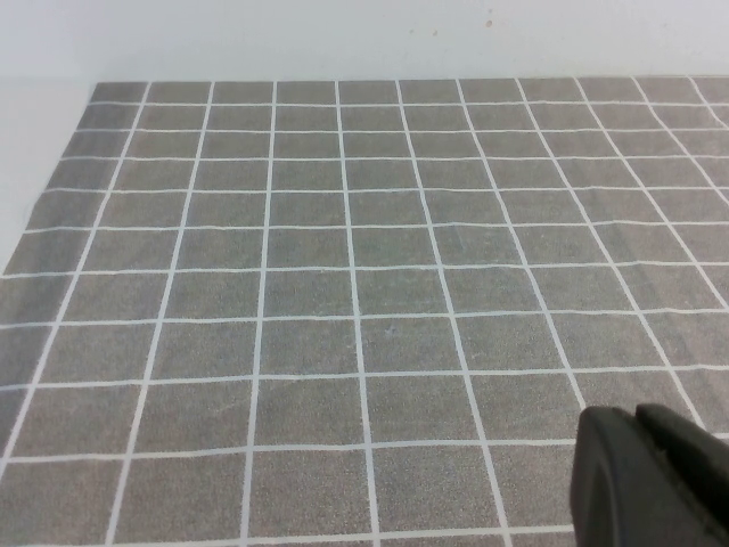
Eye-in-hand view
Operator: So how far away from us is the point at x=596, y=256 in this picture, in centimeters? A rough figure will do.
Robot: 40 centimeters
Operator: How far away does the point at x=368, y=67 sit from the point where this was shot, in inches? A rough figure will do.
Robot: 22 inches
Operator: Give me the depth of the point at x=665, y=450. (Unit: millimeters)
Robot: 94 millimeters
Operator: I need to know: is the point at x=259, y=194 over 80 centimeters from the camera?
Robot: Nope
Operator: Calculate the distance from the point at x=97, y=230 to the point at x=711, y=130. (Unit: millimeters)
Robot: 438 millimeters
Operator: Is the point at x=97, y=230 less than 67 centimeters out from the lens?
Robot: Yep
